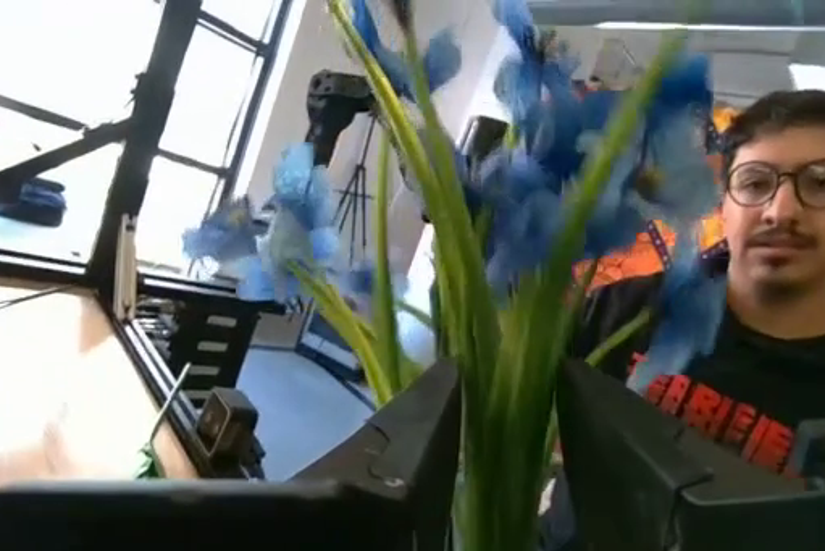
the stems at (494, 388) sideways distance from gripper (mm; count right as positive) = -3
